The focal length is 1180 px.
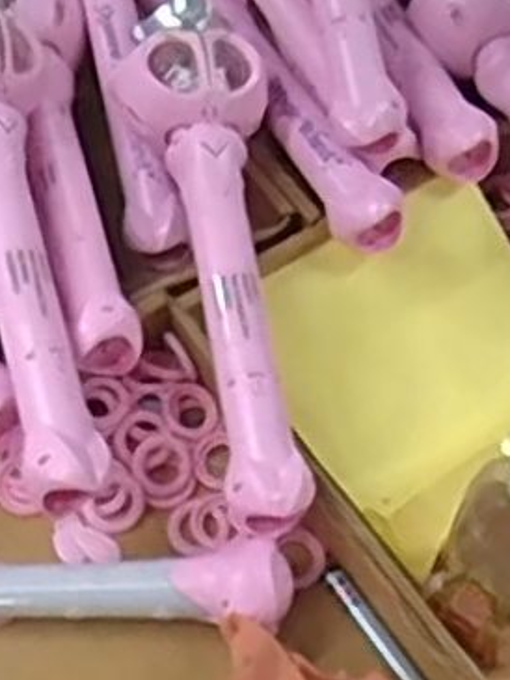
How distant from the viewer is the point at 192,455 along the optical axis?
0.742m

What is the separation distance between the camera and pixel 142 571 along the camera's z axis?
674 mm

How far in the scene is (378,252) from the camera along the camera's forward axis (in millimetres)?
782

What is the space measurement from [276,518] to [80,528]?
0.135 metres

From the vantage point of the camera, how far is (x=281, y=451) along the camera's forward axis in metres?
0.665

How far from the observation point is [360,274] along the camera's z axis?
31.19 inches

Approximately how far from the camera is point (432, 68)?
821mm

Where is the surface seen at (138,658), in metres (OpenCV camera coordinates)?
(-0.067, 0.183, 0.679)

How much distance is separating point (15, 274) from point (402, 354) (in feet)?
0.869

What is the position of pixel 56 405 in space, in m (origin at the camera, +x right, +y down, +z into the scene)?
(-0.110, 0.036, 0.648)

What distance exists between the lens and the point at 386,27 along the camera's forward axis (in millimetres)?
836

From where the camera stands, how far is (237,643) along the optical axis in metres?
0.636

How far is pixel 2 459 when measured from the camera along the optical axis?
0.719 metres

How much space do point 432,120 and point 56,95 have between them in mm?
259

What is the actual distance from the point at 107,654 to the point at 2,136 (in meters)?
0.314

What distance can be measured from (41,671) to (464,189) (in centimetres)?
41.9

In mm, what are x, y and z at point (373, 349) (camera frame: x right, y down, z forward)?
(78, 6, 782)
